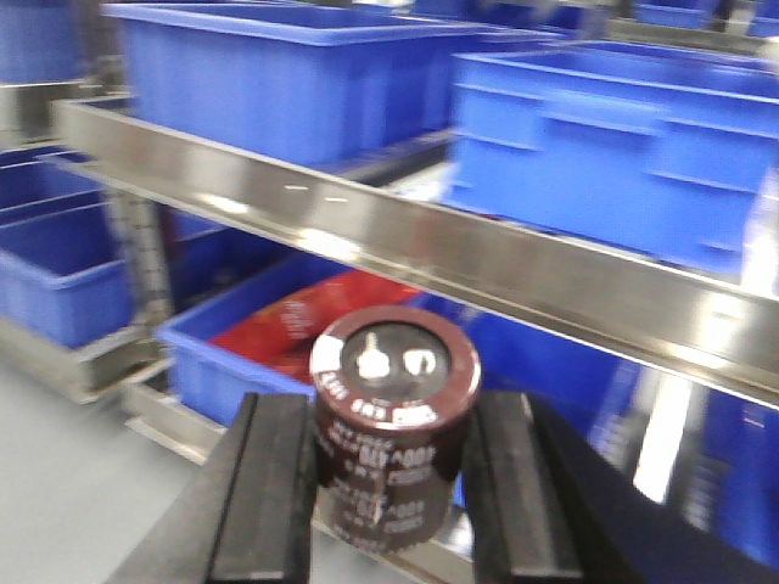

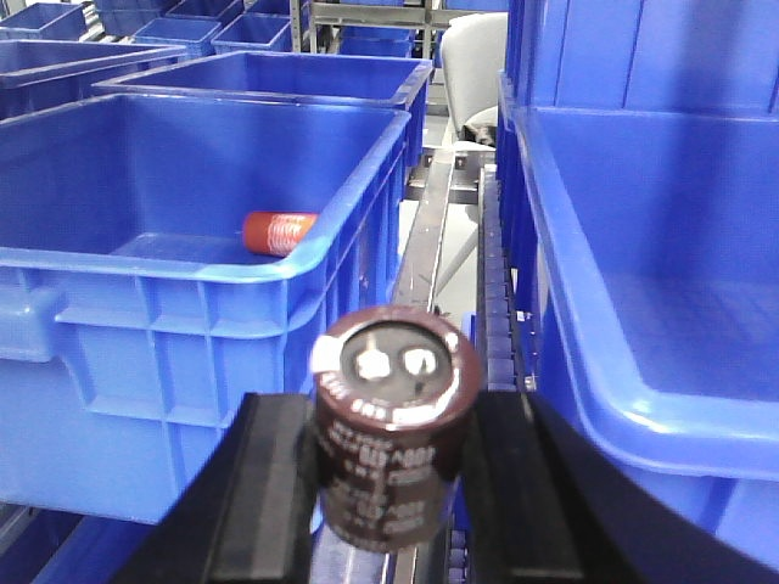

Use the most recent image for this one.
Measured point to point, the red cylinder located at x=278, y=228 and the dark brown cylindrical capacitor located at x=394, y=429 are 0.585 m apart.
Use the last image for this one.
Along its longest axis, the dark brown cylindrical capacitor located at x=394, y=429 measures 0.042 m.
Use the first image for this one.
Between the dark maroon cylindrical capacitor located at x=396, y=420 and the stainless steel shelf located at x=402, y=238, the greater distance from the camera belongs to the stainless steel shelf.
